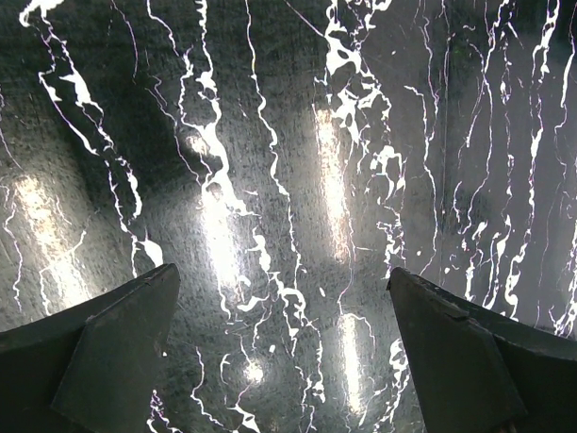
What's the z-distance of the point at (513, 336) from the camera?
The point at (513, 336) has a depth from the camera of 7.5 cm.
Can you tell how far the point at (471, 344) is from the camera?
The camera sees the point at (471, 344) at a depth of 8.5 cm.
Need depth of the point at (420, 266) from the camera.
The distance from the camera to the point at (420, 266) is 33.8 cm.
